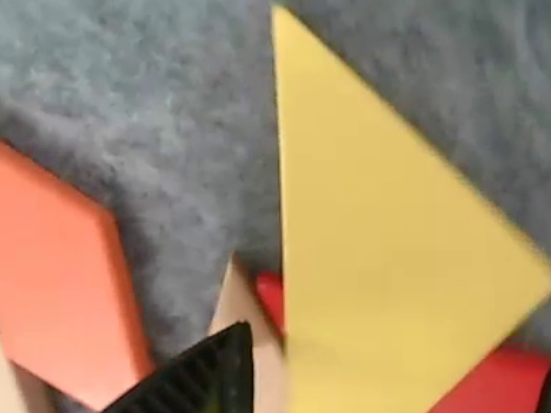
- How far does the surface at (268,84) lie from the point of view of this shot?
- 12.3 centimetres
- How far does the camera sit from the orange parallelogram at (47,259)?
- 12.5 centimetres
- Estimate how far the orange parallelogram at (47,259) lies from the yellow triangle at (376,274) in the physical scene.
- 6.3 centimetres
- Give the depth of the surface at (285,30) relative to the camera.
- 11.3 centimetres
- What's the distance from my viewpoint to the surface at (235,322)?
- 12.0 centimetres
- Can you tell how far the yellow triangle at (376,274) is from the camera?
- 11.9 centimetres
